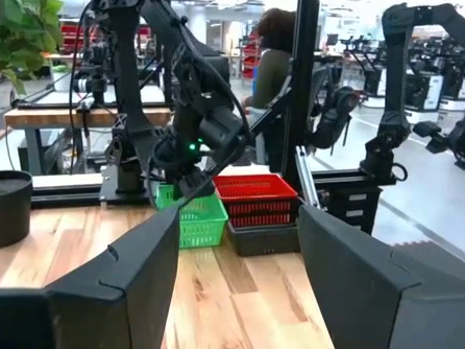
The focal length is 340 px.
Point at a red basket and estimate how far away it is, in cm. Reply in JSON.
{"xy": [259, 198], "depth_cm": 64.8}
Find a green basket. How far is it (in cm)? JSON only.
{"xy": [205, 229], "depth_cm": 57.0}
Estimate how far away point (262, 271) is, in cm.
52.5
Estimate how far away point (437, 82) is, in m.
4.63
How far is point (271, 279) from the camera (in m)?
0.51
